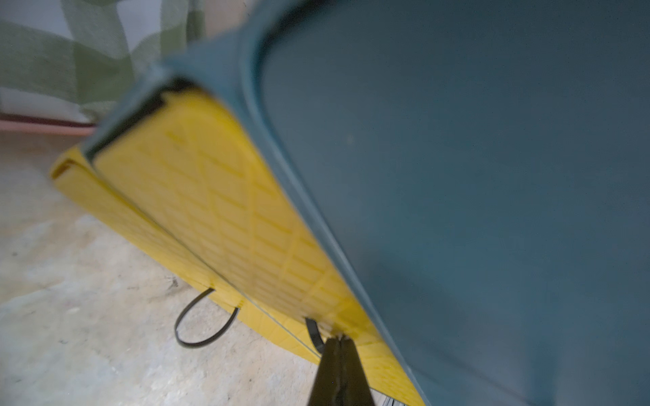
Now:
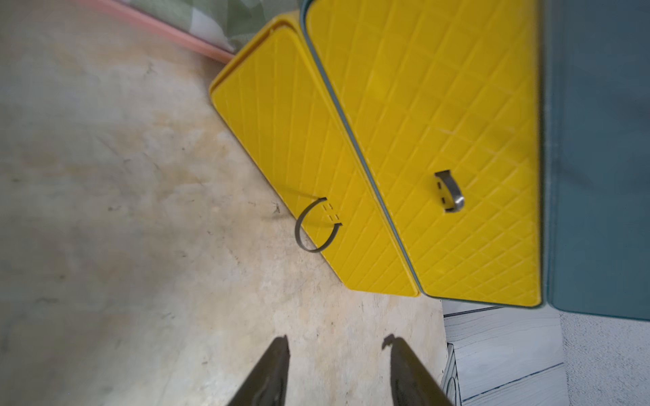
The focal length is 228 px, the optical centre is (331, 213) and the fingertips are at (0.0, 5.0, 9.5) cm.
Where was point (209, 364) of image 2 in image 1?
out of view
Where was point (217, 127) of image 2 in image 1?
[75, 212]
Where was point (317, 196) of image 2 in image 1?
[207, 285]
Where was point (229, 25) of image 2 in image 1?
[81, 89]
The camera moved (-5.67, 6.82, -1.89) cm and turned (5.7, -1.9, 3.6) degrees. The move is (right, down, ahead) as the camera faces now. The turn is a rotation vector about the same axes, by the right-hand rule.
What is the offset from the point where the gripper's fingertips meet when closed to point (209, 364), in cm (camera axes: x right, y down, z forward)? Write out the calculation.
In image 1: out of view, so can't triangulate
Depth ≈ 12.3 cm
Right of the camera ≈ -6.7 cm
Down from the camera ≈ 7.7 cm
From the fingertips = (right, down, depth) − fingertips = (-6.7, 7.7, 12.3) − (0.0, 5.0, 9.5) = (-6.7, 2.7, 2.8) cm
If I closed now, would that point be between the fingertips? no
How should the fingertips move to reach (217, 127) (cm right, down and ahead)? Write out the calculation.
In image 1: (75, 212)
Lens distortion: small
With the camera's turn undone = (75, 212) rotated by (-5.7, 1.9, -3.6) degrees = (91, 250)
Disparity in x = 91 − 217 = -126 px
Pixels from centre = 91 − 331 = -240 px
Depth = (focal length × move right − pixels from centre × move ahead) / disparity = (228 × (-5.67) − (-240) × (-1.89)) / (-126) = (-1292.76 − 453.6) / (-126) = -1746.36 / (-126) = 13.9 cm
Right of the camera ≈ -7.0 cm
Down from the camera ≈ -4.9 cm
From the fingertips = (right, down, depth) − fingertips = (-7.0, -4.9, 13.9) − (0.0, 5.0, 9.5) = (-7.0, -9.9, 4.4) cm
If I closed now, would that point be between the fingertips? no
